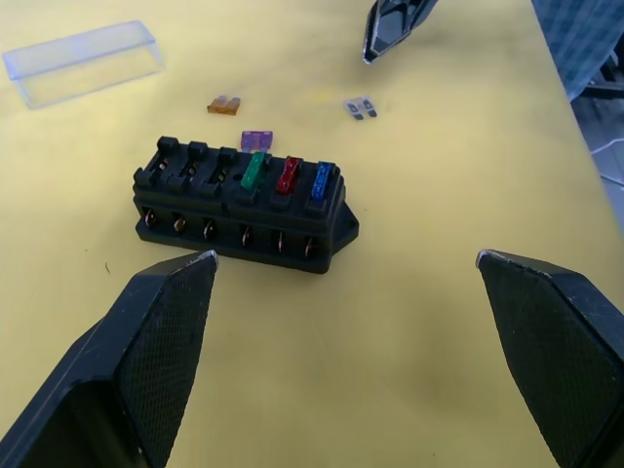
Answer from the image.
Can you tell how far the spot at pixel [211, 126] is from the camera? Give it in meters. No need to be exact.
approximately 0.24 m

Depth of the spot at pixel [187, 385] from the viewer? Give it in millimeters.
approximately 79 mm

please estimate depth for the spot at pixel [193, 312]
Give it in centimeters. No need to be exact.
approximately 8 cm

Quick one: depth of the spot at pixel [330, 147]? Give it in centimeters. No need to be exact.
approximately 23 cm

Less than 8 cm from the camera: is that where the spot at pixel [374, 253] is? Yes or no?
no

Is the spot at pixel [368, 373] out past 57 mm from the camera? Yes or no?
yes

